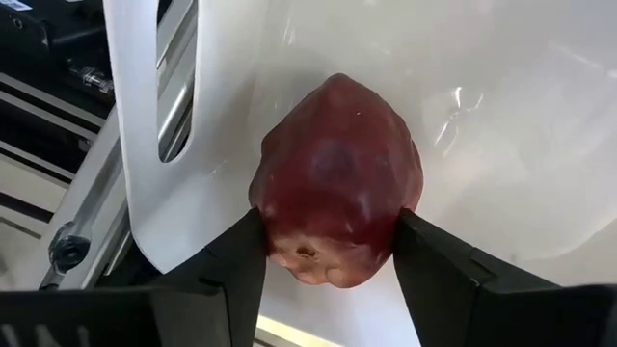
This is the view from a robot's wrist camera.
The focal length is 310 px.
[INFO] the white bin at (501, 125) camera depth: 12.4 centimetres
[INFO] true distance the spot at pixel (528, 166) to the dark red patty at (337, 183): 9.5 centimetres
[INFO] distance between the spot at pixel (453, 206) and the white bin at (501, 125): 4.5 centimetres
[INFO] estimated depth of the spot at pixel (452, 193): 14.6 centimetres
